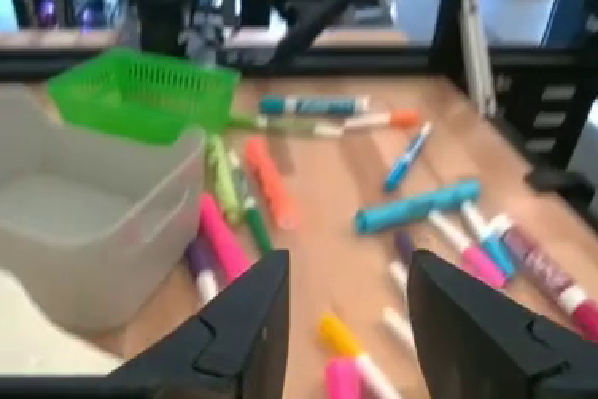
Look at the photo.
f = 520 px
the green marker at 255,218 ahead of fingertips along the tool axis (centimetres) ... 27.0
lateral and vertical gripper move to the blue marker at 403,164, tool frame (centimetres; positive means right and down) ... [7.9, 8.8]
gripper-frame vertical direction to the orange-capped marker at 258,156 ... down
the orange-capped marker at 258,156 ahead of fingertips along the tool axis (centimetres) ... 35.1
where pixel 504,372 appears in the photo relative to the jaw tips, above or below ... below
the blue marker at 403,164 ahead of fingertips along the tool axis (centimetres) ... 36.0
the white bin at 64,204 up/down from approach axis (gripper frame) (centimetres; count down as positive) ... 10.0
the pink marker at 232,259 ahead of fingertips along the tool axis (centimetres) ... 21.6
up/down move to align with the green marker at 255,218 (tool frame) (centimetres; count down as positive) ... 10.4
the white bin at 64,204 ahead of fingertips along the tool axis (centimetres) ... 28.8
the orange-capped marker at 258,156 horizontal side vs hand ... left
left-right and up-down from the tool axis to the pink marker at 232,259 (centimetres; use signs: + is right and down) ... [-6.0, 11.1]
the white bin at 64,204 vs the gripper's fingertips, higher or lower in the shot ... higher
